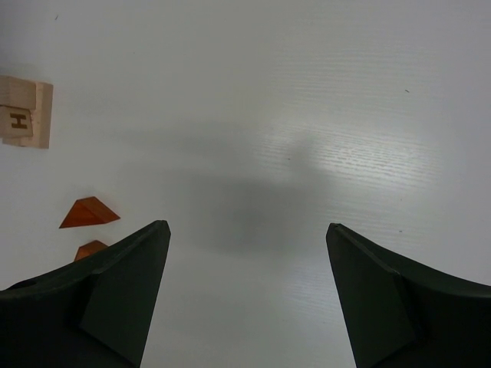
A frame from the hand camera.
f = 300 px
Q: Going 50 mm along the direction the fingers point: short of the red-brown block @ (89, 211) still?
A: yes
Q: what sideways move puts the gripper in line with the red-brown block @ (89, 211)?
A: left by 169 mm
